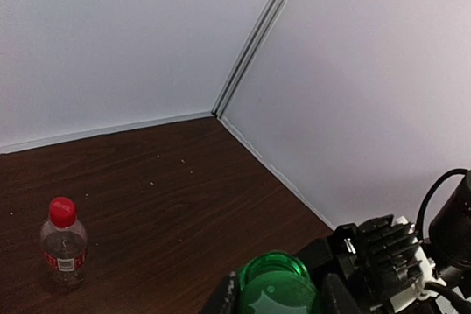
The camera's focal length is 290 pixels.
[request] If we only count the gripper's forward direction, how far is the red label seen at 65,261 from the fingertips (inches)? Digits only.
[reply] 4.3
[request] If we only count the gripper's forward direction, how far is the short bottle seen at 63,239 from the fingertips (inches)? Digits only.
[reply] 4.7
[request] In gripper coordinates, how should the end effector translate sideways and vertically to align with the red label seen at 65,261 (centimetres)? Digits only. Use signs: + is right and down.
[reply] (-24.7, 15.1)
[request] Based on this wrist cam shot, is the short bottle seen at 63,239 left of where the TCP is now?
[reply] Yes
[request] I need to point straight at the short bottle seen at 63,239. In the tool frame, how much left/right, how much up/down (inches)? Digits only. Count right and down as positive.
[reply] (-9.4, 4.8)
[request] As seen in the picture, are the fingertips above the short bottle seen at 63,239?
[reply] No
